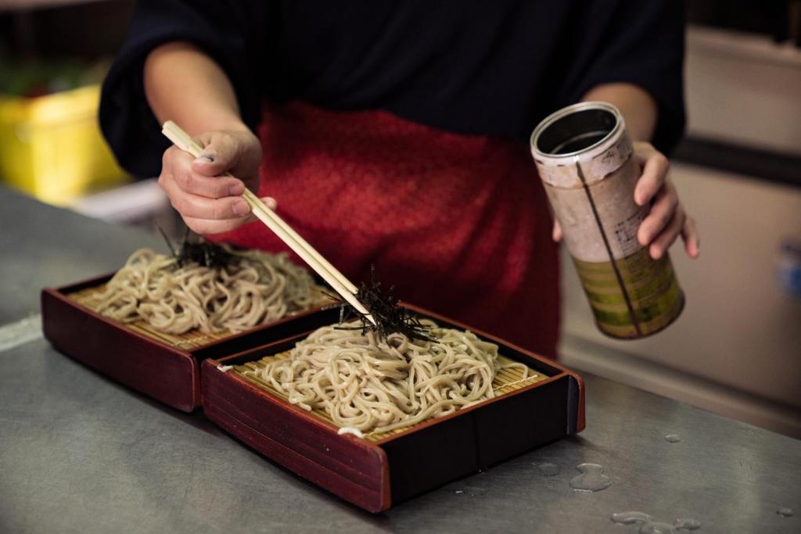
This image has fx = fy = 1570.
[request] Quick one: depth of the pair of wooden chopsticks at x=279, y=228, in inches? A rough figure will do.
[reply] 43 in, roughly.
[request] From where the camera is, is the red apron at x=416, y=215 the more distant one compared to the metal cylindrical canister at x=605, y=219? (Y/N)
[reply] Y
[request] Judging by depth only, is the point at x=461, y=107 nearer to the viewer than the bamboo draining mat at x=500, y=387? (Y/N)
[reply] N
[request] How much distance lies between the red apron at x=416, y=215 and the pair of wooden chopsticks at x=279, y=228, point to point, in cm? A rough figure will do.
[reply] Roughly 25 cm.
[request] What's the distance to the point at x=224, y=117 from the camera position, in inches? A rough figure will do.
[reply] Somewhere near 47 in.
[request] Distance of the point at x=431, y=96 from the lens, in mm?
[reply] The camera is 1308 mm from the point at x=431, y=96.
